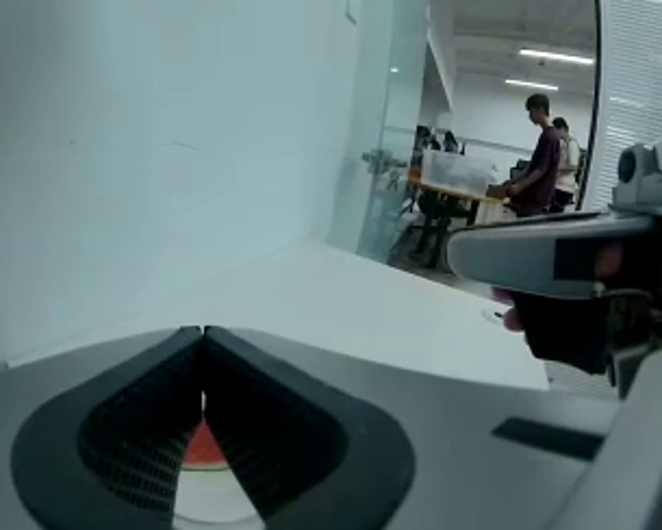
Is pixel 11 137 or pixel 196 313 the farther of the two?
pixel 196 313

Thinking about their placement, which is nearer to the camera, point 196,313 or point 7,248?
point 7,248

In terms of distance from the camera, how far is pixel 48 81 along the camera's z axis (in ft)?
0.617

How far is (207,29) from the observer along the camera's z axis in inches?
13.34

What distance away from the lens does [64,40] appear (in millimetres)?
182

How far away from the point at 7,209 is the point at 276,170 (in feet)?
1.592

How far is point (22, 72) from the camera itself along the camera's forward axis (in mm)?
161

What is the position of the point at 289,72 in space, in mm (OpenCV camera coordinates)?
(-57, -356, 553)

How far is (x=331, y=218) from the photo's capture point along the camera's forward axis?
956 mm

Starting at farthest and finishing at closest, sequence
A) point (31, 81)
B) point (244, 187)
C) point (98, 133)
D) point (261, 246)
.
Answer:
point (261, 246) > point (244, 187) > point (98, 133) > point (31, 81)

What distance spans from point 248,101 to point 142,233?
0.912 ft

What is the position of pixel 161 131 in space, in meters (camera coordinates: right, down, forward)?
(-0.202, -0.160, 0.341)

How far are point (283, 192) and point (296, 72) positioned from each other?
24.6 centimetres

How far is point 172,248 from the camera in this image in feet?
1.447

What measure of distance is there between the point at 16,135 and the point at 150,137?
0.167 meters

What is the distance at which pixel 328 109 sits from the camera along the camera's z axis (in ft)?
2.454

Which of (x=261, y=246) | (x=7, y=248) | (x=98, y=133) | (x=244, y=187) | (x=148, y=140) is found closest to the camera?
(x=7, y=248)

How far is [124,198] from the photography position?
12.97 inches

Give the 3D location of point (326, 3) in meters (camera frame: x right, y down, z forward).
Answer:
(0.036, -0.561, 0.597)

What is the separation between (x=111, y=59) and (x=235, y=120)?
0.786ft

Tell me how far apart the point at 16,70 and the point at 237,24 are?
33.6 cm

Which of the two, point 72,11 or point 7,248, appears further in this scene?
point 7,248

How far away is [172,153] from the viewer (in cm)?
37.1
